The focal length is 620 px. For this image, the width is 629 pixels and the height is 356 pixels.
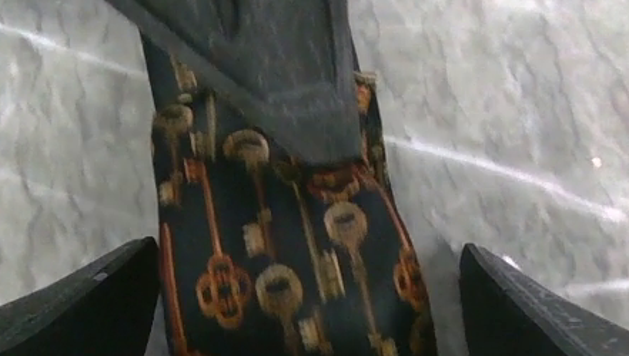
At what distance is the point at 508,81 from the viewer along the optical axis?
167 millimetres

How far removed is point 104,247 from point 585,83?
0.136 meters

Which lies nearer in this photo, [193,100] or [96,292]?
[96,292]

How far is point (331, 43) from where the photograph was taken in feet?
0.412

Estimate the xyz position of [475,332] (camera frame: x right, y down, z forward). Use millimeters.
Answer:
(34, 33, 130)

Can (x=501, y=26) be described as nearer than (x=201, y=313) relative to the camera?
No

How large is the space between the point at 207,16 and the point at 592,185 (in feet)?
0.345

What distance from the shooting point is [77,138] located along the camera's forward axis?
0.171 meters

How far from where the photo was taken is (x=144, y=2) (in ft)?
0.383

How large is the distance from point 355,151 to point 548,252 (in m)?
0.059

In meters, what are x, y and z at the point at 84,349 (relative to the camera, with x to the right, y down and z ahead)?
(-0.039, 0.029, 0.105)

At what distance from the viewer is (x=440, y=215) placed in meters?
0.157

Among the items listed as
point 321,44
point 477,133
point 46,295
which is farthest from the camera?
point 477,133

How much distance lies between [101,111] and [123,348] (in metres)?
0.075

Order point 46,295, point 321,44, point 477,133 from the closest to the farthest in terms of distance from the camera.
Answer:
point 46,295 → point 321,44 → point 477,133

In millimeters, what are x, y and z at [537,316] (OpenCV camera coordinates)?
(35, 22, 96)

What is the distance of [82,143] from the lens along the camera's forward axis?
0.170 m

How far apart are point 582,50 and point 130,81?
4.98 inches

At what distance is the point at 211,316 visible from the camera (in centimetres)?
10.8

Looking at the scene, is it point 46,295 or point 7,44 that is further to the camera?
point 7,44

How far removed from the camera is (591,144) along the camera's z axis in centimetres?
16.0

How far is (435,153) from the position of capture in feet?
0.533

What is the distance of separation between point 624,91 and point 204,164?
4.53 inches
